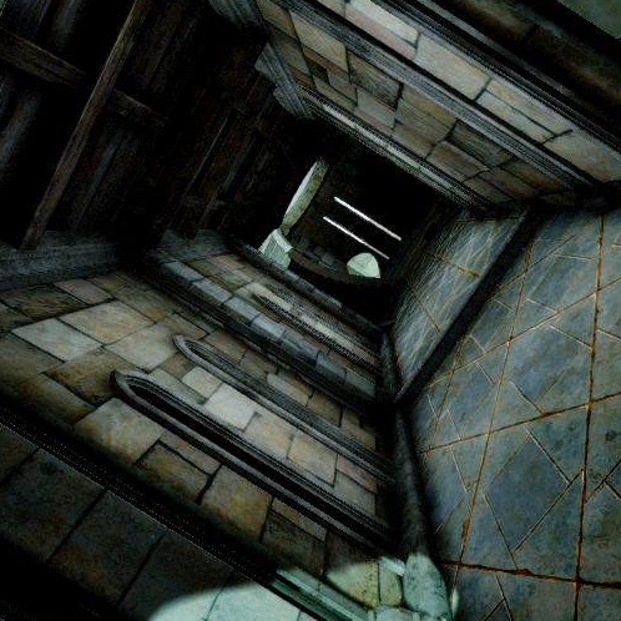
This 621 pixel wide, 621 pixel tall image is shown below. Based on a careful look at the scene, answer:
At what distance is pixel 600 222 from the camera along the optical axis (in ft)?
10.6

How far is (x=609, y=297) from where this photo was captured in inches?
103

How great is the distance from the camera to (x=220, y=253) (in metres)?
7.81

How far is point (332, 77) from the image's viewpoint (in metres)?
4.70

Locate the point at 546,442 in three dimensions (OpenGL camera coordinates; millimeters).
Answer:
(1482, -814, -2465)

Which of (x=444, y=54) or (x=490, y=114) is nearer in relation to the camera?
(x=444, y=54)

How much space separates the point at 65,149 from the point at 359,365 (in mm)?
4761

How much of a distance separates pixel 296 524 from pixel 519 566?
137cm

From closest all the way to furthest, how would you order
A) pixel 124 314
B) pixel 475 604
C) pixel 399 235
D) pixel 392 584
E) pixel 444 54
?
1. pixel 475 604
2. pixel 444 54
3. pixel 392 584
4. pixel 124 314
5. pixel 399 235

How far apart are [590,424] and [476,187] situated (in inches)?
162

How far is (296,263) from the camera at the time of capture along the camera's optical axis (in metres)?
13.0

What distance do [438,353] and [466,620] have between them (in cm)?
295

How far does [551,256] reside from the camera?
12.1 ft

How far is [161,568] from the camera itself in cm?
196

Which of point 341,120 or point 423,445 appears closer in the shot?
point 423,445

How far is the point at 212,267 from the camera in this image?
22.3 feet

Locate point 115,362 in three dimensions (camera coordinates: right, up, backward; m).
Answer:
(-1.52, -0.39, -3.27)

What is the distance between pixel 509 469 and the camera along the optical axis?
2662 millimetres

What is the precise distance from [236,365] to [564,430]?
9.55 feet

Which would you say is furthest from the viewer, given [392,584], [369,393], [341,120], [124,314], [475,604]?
[341,120]

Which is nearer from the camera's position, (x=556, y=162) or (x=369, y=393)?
(x=556, y=162)

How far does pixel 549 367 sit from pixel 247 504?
7.58ft

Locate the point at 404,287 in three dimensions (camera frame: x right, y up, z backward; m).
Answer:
(2.47, 0.63, -10.22)
